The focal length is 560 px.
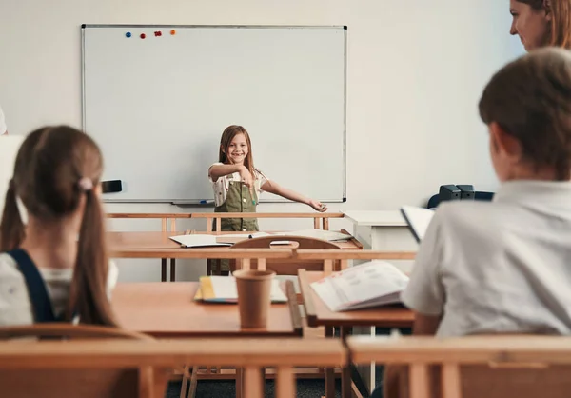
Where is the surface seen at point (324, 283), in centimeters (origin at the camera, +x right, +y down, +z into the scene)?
(10, 22, 147)

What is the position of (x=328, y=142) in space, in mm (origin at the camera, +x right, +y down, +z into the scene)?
(301, -394, 3910)

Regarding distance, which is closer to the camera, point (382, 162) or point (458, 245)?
point (458, 245)

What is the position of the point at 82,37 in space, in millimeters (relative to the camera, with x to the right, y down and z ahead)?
(-1386, -1100, 3836)

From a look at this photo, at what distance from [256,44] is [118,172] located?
4.27 feet

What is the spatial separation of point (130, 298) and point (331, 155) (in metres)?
2.69

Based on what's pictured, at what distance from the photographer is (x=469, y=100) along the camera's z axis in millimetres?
3918

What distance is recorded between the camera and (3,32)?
12.6 feet

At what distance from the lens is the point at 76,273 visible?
3.23ft

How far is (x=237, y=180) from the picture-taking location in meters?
3.53

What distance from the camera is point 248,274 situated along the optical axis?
3.79 feet

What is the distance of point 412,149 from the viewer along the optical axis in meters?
3.93

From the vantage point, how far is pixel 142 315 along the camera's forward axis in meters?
1.21

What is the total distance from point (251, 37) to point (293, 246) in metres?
1.95

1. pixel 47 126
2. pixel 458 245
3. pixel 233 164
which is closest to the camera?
pixel 458 245

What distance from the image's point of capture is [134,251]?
1.50 m

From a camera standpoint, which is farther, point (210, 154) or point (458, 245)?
point (210, 154)

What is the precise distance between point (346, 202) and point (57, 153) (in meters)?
3.04

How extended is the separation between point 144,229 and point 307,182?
1194 mm

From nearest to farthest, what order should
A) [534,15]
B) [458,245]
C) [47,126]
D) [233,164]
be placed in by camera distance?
[458,245] < [47,126] < [534,15] < [233,164]

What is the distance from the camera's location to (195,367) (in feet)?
8.35

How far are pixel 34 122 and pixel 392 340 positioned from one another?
3.82m

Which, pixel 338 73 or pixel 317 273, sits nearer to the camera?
pixel 317 273
